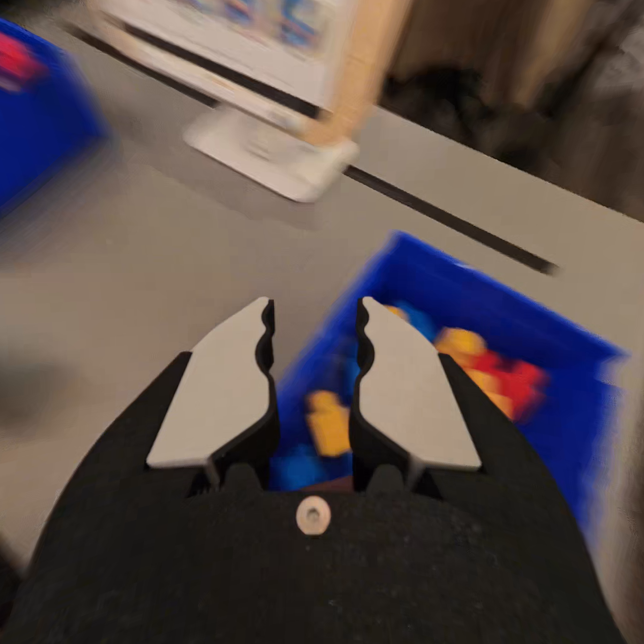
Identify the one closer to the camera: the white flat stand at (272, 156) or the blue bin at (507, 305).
the blue bin
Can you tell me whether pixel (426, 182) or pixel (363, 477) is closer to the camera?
pixel (363, 477)
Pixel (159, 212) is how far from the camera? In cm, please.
roughly 39.4 centimetres
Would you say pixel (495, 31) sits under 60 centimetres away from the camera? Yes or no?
no
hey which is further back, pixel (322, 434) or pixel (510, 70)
pixel (510, 70)
